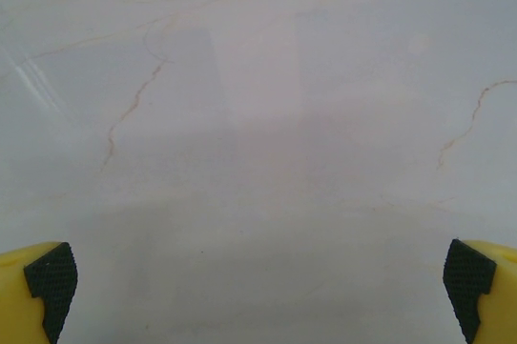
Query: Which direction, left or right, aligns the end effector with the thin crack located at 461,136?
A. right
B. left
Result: A
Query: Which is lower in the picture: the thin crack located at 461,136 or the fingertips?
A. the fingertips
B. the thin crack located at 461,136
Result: A
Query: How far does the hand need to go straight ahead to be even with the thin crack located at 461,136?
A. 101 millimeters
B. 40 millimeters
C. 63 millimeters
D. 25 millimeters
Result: A
